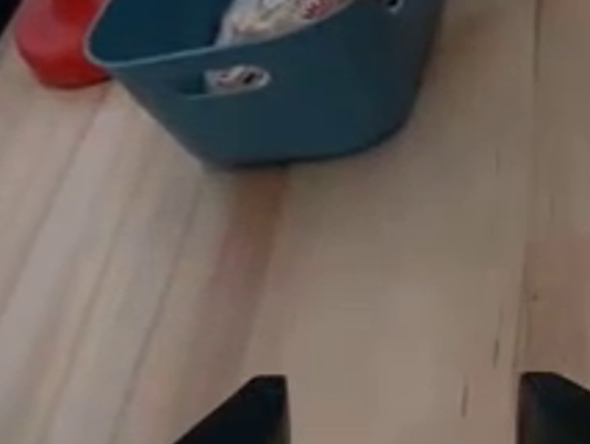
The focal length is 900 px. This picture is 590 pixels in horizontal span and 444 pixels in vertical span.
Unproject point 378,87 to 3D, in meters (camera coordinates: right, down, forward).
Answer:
(0.035, -0.056, 0.377)

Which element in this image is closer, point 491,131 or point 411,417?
point 411,417

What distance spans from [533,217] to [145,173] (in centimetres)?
21.1

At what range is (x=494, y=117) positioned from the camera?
0.386m

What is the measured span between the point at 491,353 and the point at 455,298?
30 millimetres

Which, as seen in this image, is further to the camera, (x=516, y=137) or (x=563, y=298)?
(x=516, y=137)

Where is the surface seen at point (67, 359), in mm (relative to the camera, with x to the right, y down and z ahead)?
(-101, 61, 398)

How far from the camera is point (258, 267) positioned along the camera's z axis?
15.16 inches

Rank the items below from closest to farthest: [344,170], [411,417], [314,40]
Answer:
[411,417] < [314,40] < [344,170]

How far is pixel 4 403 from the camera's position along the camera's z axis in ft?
1.298

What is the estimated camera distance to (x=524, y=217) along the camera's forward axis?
34.4 centimetres

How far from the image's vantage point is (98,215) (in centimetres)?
45.9

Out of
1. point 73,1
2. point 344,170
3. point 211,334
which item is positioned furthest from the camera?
point 73,1

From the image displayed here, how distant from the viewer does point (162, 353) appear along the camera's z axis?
0.375 m

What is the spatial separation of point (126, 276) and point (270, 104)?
0.108 metres

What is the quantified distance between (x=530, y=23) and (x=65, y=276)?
25.2 centimetres

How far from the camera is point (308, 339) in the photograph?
34.7cm

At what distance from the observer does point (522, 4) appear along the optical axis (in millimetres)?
431

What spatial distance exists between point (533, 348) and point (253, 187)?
167 millimetres

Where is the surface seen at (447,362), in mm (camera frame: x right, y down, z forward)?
(54, 49, 314)

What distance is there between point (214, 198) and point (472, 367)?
0.555 ft

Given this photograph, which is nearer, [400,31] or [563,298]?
[563,298]

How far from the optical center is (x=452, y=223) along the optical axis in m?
0.356
